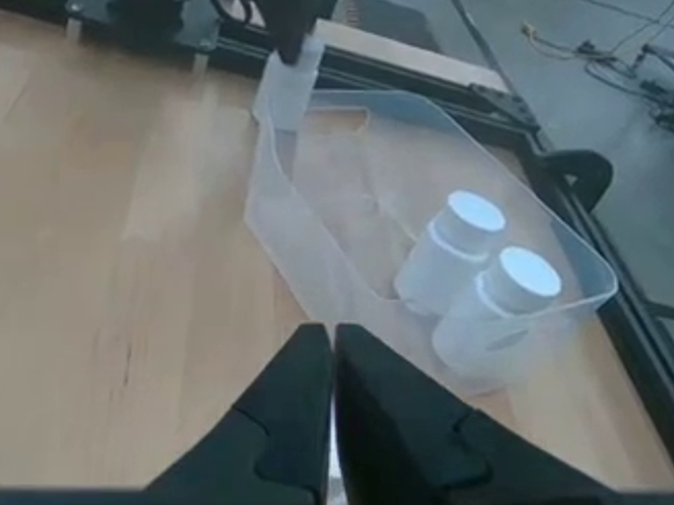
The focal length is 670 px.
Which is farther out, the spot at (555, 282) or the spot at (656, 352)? The spot at (656, 352)
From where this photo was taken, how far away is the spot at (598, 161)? 61.2 centimeters
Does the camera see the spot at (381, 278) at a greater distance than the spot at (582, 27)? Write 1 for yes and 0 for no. 0
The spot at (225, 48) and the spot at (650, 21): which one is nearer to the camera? The spot at (225, 48)
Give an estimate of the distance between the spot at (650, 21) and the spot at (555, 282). 465.2 centimeters
